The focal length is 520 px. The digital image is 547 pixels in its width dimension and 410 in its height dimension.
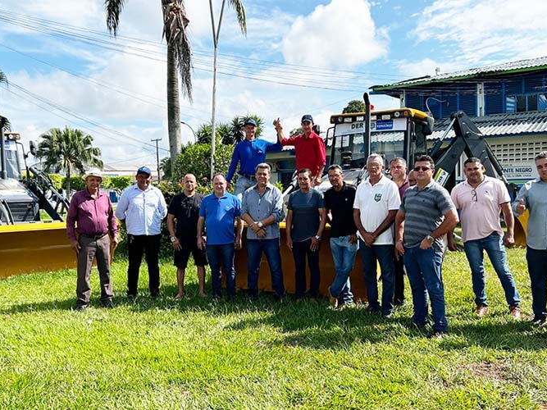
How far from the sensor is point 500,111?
21971 mm

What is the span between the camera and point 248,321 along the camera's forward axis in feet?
18.6

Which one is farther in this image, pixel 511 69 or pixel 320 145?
pixel 511 69

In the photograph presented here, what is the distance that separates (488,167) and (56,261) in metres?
7.97

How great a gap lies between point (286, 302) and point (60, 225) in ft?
15.3

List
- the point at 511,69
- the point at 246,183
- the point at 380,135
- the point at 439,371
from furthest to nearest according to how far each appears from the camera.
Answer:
1. the point at 511,69
2. the point at 380,135
3. the point at 246,183
4. the point at 439,371

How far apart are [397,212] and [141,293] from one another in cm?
389

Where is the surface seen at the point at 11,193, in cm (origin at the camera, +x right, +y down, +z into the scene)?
(-495, -21, 987)

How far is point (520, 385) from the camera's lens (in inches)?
151

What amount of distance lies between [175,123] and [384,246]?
1012 cm

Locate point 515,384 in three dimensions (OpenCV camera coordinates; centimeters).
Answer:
(181, 134, 387)

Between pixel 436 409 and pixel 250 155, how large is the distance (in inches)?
196

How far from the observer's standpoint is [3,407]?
363 centimetres

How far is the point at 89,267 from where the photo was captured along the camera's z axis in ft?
21.0

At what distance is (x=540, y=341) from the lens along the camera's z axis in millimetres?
4723

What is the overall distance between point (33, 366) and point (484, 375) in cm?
371

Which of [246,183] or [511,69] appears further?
[511,69]

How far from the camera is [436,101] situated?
23274 millimetres

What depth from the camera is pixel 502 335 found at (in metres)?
4.92

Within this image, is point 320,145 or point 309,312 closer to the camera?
point 309,312

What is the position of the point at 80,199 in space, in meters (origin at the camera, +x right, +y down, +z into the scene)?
(-2.35, -0.07, 6.34)

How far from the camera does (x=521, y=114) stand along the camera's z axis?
2132cm

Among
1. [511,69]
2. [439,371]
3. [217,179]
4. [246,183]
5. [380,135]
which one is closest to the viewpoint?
[439,371]
